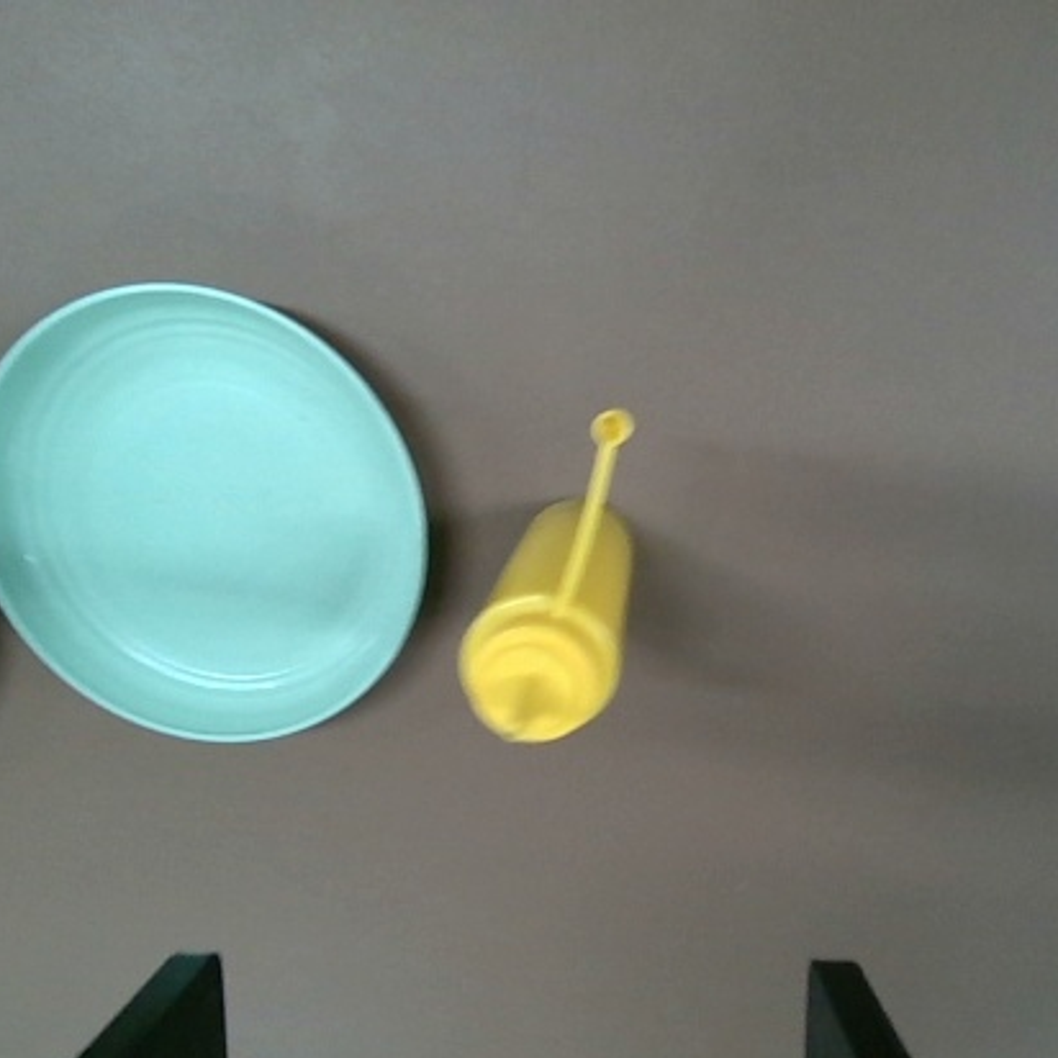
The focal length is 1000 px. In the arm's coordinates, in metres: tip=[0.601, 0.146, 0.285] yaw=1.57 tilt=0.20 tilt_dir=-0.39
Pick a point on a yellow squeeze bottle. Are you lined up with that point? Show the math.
Yellow squeeze bottle: pixel (543, 648)
Going straight down, the gripper lands at: (586, 682)
Gap right in the image ≈ -0.013 m
Gap up in the image ≈ 0.011 m
Image right, in the arm's axes = (cos(yaw), sin(yaw)) = (cos(1.57), sin(1.57)) = (0.001, 1.000)
Image up, in the arm's axes = (-sin(yaw), cos(yaw)) = (-1.000, 0.001)
Move = gap right * image right + gap up * image up = -0.013 * (0.001, 1.000) + 0.011 * (-1.000, 0.001) = (-0.011, -0.013) m
New position = tip + move = (0.601, 0.146) + (-0.011, -0.013) = (0.590, 0.133) m
Length of the move = sqrt((-0.011)^2 + (-0.013)^2) = 0.017 m
Lined up (within 0.02 m)? 0.017 < 0.02, so yes
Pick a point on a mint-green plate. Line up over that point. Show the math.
Mint-green plate: pixel (193, 489)
Going straight down, the gripper lands at: (586, 682)
Gap right in the image ≈ -0.183 m
Gap up in the image ≈ 0.033 m
Image right, in the arm's axes = (cos(yaw), sin(yaw)) = (cos(1.57), sin(1.57)) = (0.001, 1.000)
Image up, in the arm's axes = (-sin(yaw), cos(yaw)) = (-1.000, 0.001)
Move = gap right * image right + gap up * image up = -0.183 * (0.001, 1.000) + 0.033 * (-1.000, 0.001) = (-0.033, -0.183) m
New position = tip + move = (0.601, 0.146) + (-0.033, -0.183) = (0.568, -0.037) m
Length of the move = sqrt((-0.033)^2 + (-0.183)^2) = 0.186 m
Lined up before the move (within 0.02 m)? 0.186 >= 0.02, so no
